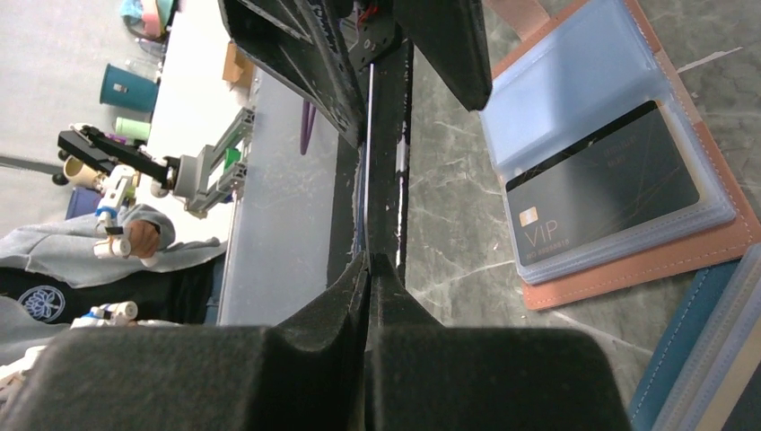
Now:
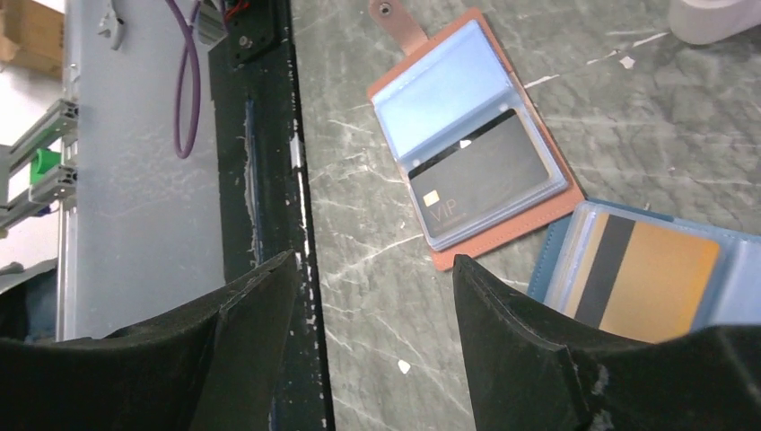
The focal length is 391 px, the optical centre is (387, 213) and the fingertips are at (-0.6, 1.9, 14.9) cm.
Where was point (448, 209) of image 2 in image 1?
[547, 232]
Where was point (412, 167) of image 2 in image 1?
[511, 177]
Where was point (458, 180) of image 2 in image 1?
[564, 195]
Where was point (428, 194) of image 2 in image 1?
[525, 211]
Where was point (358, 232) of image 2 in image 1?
[448, 247]
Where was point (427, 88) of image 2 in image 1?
[539, 80]
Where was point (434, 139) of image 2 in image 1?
[541, 143]
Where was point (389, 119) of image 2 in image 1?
[490, 120]
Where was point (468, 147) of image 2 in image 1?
[583, 154]
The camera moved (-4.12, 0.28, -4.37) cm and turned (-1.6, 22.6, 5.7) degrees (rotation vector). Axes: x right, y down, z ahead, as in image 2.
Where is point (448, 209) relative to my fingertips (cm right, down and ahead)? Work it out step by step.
In image 1: (547, 232)
Lens distortion: small
Without the rotation = (547, 232) rotated by (1.6, -22.6, -5.7) degrees = (385, 213)
Disparity in x = 385 − 448 = -63 px
Pixels from centre = 385 − 387 = -2 px
Depth = (focal length × move right − pixels from centre × move ahead) / disparity = (391 × (-4.12) − (-2) × (-4.37)) / (-63) = (-1610.92 − 8.74) / (-63) = -1619.66 / (-63) = 25.7 cm
Right of the camera = (x − centre x) × depth / focal length = (448 − 387) × 25.7 / 391 = 4.0 cm
Down from the camera = (y − centre y) × depth / focal length = (209 − 213) × 25.7 / 391 = -0.3 cm
From the fingertips = (right, down, depth) − fingertips = (4.0, -0.3, 25.7) − (-0.6, 1.9, 14.9) = (4.6, -2.2, 10.8) cm
Between the fingers? no
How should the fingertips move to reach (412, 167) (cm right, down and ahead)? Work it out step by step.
In image 1: (511, 177)
Lens distortion: small
Without the rotation = (511, 177) rotated by (1.6, -22.6, -5.7) degrees = (349, 163)
Disparity in x = 349 − 412 = -63 px
Pixels from centre = 349 − 387 = -38 px
Depth = (focal length × move right − pixels from centre × move ahead) / disparity = (391 × (-4.12) − (-38) × (-4.37)) / (-63) = (-1610.92 − 166.06) / (-63) = -1776.98 / (-63) = 28.2 cm
Right of the camera = (x − centre x) × depth / focal length = (412 − 387) × 28.2 / 391 = 1.8 cm
Down from the camera = (y − centre y) × depth / focal length = (167 − 213) × 28.2 / 391 = -3.3 cm
From the fingertips = (right, down, depth) − fingertips = (1.8, -3.3, 28.2) − (-0.6, 1.9, 14.9) = (2.4, -5.2, 13.3) cm
Between the fingers? no
